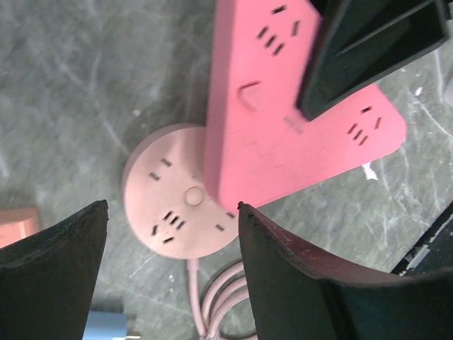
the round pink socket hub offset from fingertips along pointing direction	31 millimeters
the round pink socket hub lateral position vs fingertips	right 4 millimeters
